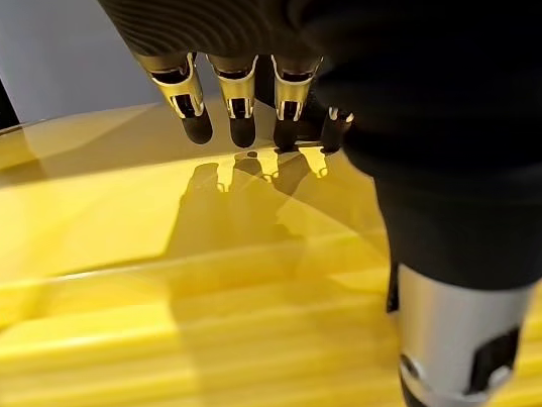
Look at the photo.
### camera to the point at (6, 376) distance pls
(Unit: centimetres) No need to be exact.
8

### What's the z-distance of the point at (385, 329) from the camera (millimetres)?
87

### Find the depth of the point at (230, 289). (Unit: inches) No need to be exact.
4

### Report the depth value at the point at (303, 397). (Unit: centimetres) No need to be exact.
9

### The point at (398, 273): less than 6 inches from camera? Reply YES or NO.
YES

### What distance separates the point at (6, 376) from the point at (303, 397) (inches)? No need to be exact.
3

